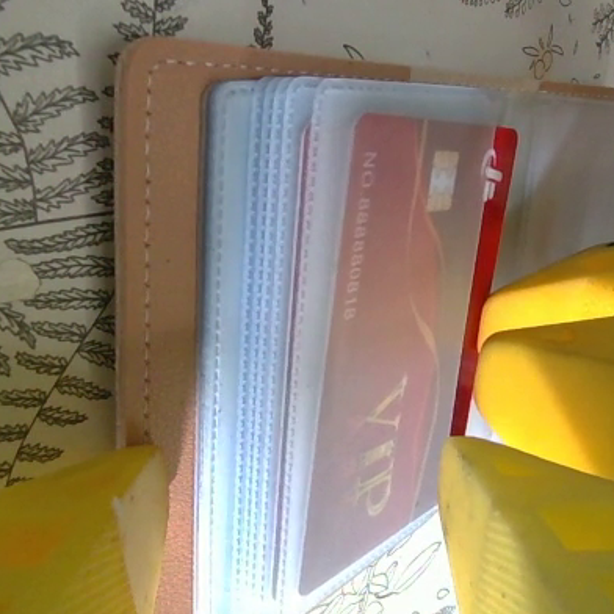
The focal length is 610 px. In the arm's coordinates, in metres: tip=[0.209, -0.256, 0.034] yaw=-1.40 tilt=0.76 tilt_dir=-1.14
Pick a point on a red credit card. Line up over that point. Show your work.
Red credit card: pixel (428, 191)
Spot straight below the gripper: (278, 455)
Offset right in the picture ≈ 0.033 m
Offset up in the picture ≈ 0.039 m
Picture right, in the arm's axes = (cos(yaw), sin(yaw)) = (cos(-1.40), sin(-1.40)) = (0.170, -0.985)
Picture up, in the arm's axes = (-sin(yaw), cos(yaw)) = (0.985, 0.170)
Move = offset right × picture right + offset up × picture up = 0.033 × (0.170, -0.985) + 0.039 × (0.985, 0.170) = (0.044, -0.026) m
Goal = tip + move = (0.209, -0.256) + (0.044, -0.026) = (0.253, -0.282) m
Distance to move = √(0.044² + (-0.026)²) = 0.051 m
Already lined up (within 0.02 m)? 0.051 ≥ 0.02, so no
